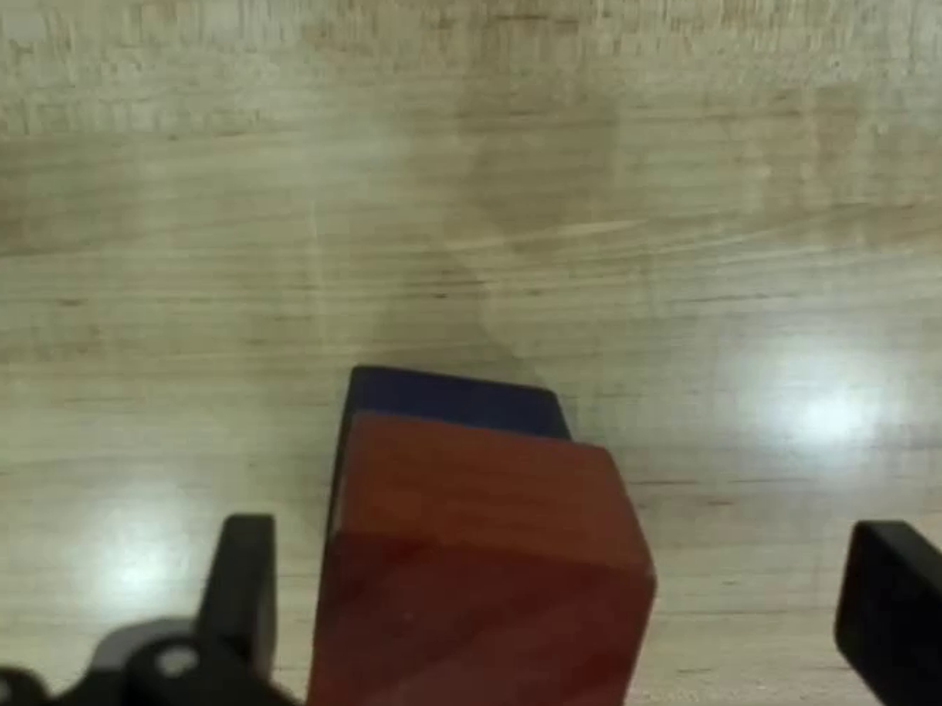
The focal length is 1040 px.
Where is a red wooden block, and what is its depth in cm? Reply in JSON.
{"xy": [484, 627], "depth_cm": 16.1}
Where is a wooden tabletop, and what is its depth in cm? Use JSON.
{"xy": [739, 610], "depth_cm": 27.1}
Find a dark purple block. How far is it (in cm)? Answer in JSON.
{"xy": [456, 400], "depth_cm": 23.4}
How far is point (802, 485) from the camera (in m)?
0.26
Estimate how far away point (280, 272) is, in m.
0.24
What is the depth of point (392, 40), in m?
0.22
